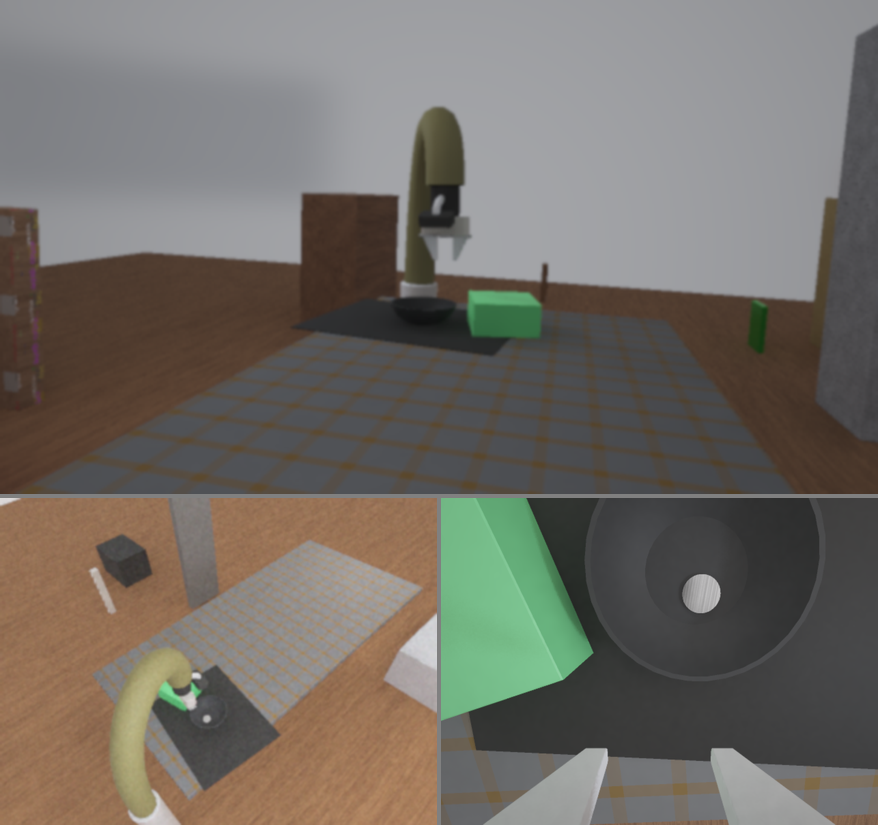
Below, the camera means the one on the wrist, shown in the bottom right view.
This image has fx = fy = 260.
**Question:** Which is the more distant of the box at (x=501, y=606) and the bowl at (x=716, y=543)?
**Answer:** The bowl.

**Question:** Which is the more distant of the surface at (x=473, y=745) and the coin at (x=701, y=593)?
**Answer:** The surface at (x=473, y=745).

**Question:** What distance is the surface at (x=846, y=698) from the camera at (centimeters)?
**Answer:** 19.3 centimeters.

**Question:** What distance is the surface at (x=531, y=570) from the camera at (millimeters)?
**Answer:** 138 millimeters.

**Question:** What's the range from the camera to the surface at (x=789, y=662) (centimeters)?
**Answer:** 18.7 centimeters.

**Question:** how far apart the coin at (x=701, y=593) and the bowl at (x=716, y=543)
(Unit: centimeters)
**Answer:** 3.2 centimeters.

